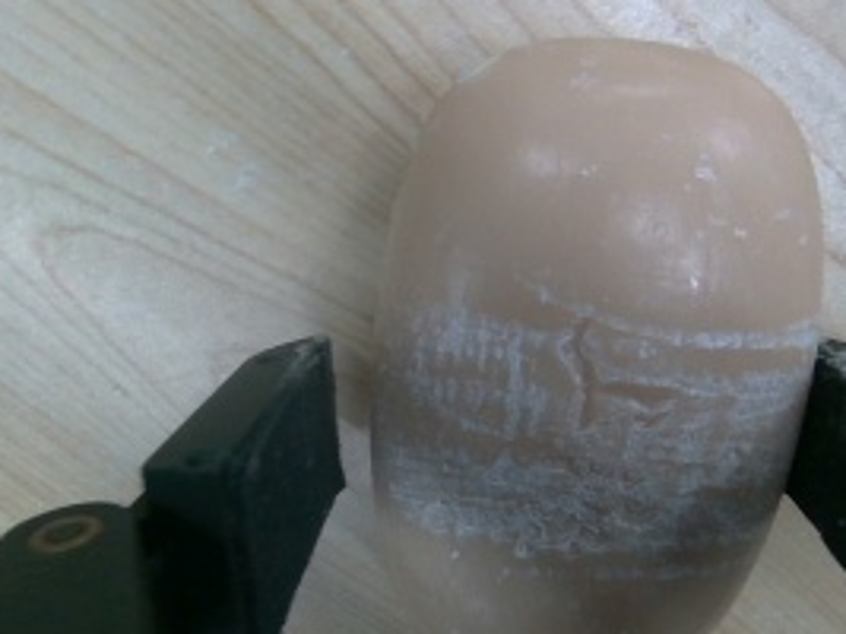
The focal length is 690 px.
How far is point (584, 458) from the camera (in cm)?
7.4
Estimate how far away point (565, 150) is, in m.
0.07
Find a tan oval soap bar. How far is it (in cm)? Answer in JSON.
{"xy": [594, 331], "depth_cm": 6.9}
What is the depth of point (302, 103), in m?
0.10
